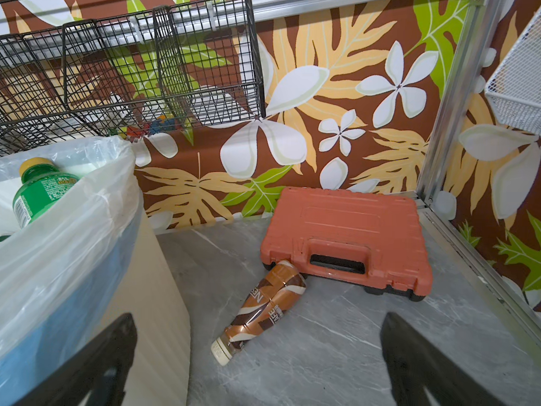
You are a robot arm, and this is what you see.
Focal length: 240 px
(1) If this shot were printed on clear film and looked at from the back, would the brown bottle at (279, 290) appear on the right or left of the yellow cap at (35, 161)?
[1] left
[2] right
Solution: [1]
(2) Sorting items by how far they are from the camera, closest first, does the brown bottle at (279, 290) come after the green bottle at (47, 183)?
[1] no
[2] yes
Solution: [2]
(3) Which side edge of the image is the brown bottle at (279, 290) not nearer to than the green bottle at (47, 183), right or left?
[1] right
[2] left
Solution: [2]
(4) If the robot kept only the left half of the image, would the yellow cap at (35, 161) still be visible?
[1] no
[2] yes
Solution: [2]
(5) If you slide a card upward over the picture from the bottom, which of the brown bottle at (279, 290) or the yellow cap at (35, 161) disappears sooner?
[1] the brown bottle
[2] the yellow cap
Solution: [1]
